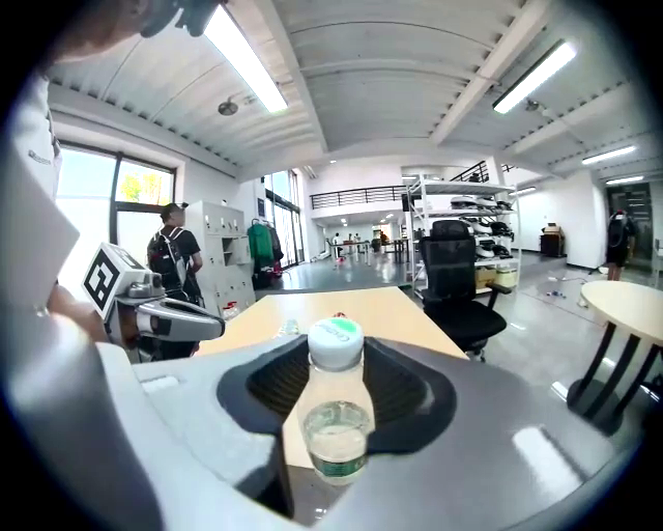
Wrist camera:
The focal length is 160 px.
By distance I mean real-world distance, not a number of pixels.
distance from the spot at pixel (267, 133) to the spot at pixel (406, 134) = 2.20 m
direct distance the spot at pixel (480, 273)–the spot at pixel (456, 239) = 1.49 m
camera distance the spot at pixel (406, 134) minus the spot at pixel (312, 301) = 0.97 m
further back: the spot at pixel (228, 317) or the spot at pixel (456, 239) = the spot at pixel (228, 317)
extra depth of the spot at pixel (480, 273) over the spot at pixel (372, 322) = 1.17 m
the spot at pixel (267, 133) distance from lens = 1.84 m
